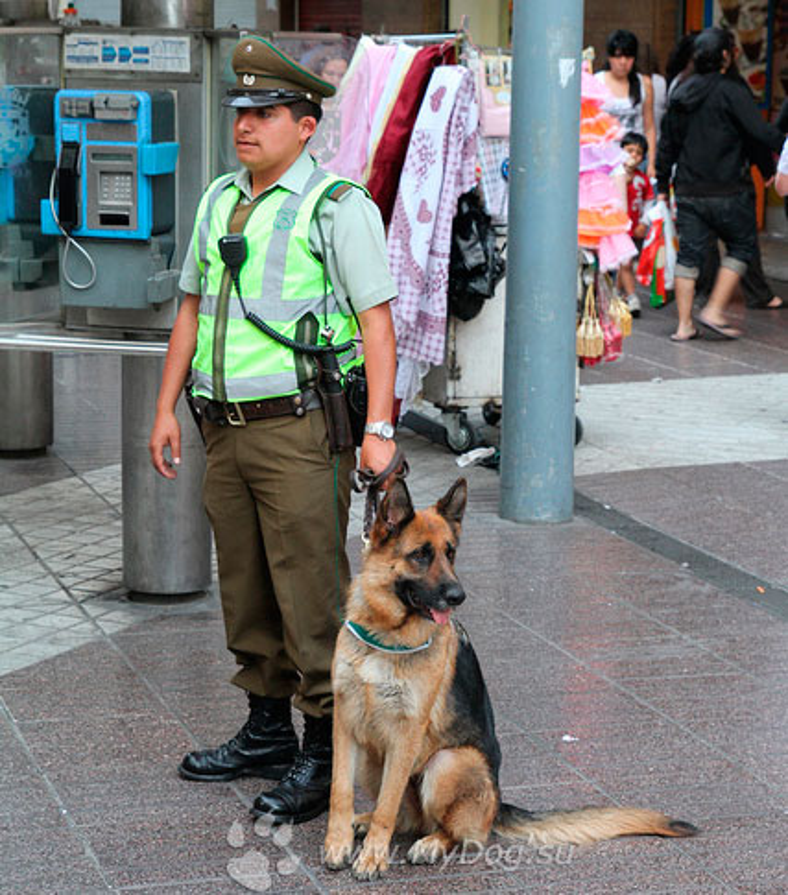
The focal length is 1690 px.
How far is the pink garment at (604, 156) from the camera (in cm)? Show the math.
Edges: (579, 156), (623, 156)
Real size ≈ 23.4 cm
Apparent size = 623 − 579 = 44 px
Depth = focal length × real size / apparent size = 1690 × 23.4 / 44 = 898.8 cm
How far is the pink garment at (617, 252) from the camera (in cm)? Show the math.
Edges: (597, 252), (637, 252)
Real size ≈ 21.3 cm
Apparent size = 637 − 597 = 40 px
Depth = focal length × real size / apparent size = 1690 × 21.3 / 40 = 899.9 cm
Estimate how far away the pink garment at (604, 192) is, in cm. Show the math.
Edges: (578, 190), (625, 190)
Real size ≈ 25.2 cm
Apparent size = 625 − 578 = 47 px
Depth = focal length × real size / apparent size = 1690 × 25.2 / 47 = 906.1 cm
